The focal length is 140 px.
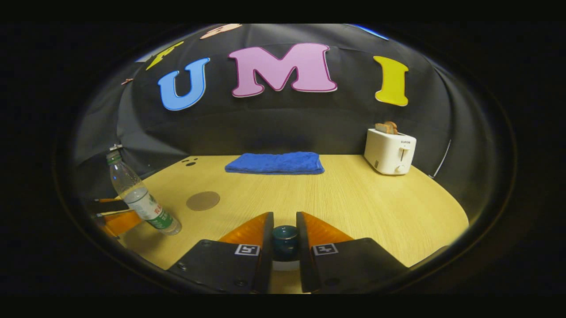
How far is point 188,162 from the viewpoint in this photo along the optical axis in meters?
0.592

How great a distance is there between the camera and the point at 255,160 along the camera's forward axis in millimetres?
520

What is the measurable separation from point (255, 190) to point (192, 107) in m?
0.540

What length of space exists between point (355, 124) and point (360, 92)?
16.3cm

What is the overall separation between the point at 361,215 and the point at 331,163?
0.973 ft

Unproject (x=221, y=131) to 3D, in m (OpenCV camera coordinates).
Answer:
(-0.282, -0.197, 0.537)

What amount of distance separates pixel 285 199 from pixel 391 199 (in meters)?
0.294

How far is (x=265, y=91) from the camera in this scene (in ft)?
1.319

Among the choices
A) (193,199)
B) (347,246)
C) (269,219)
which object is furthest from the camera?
(193,199)

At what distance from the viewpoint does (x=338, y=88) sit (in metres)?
0.361

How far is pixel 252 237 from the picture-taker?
8.8 centimetres

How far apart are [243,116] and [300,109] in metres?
0.228

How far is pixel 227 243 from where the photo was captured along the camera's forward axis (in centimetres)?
7.0

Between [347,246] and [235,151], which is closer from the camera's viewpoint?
[347,246]

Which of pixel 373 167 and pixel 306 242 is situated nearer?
pixel 306 242

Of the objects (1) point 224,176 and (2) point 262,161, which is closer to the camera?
(1) point 224,176

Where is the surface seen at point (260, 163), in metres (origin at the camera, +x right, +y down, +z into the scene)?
(-0.084, -0.027, 0.495)

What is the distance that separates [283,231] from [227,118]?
1.778 feet

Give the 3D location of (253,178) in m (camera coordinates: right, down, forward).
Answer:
(-0.098, 0.033, 0.427)

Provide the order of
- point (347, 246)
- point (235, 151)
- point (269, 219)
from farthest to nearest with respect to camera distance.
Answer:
point (235, 151) → point (269, 219) → point (347, 246)

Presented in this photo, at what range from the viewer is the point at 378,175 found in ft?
1.250

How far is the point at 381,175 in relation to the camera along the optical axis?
1.244 ft

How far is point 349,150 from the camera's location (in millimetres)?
544
